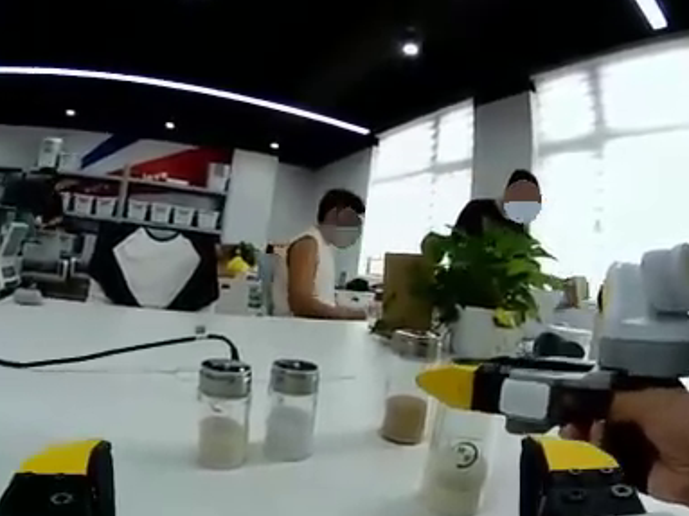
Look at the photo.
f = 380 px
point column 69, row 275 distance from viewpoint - 3085 millimeters
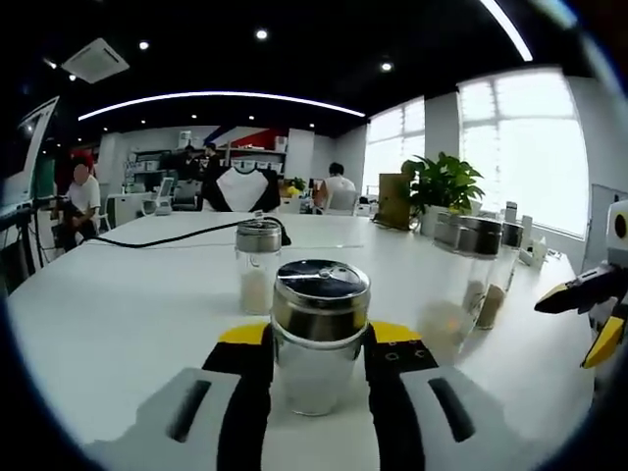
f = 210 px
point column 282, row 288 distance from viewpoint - 79 millimeters
